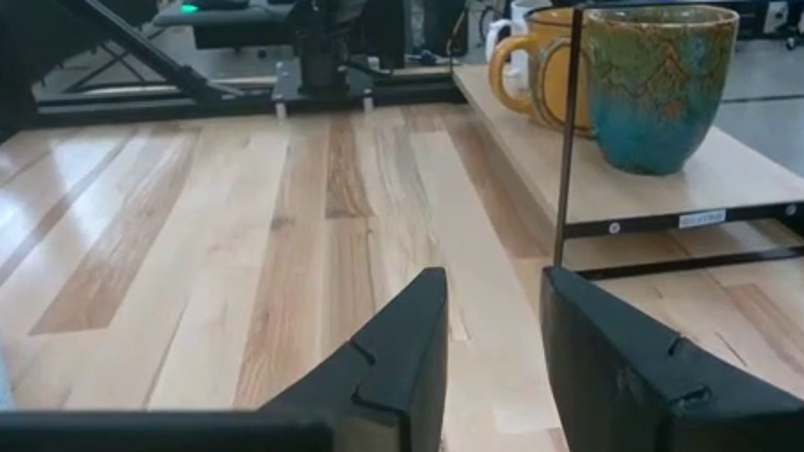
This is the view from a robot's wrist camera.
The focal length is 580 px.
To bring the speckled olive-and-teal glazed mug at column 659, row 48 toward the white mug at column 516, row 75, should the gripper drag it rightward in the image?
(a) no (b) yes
a
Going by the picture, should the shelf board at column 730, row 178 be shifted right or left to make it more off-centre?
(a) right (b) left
a
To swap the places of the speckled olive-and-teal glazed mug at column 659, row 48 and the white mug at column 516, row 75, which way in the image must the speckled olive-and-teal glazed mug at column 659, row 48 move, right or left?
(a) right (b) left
b
